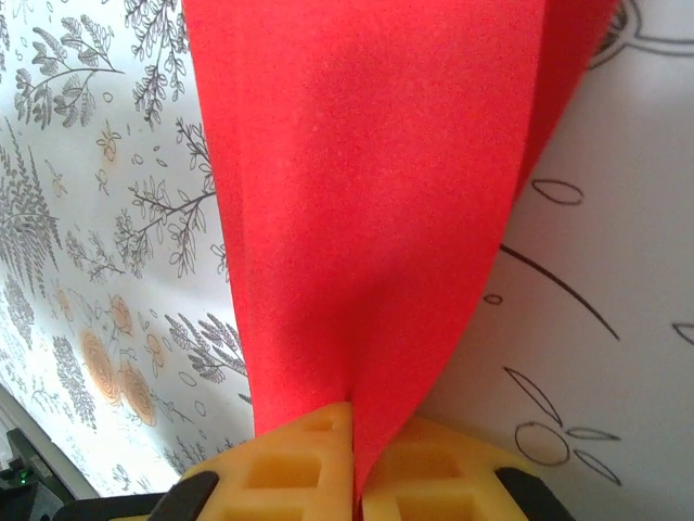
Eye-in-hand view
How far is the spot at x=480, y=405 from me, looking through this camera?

Approx. 0.08 m

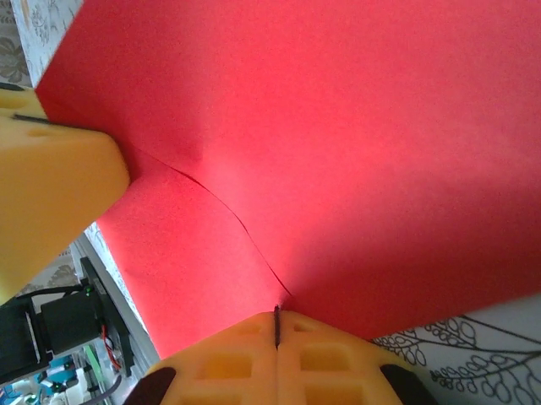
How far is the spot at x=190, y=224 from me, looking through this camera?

Approx. 0.10 m

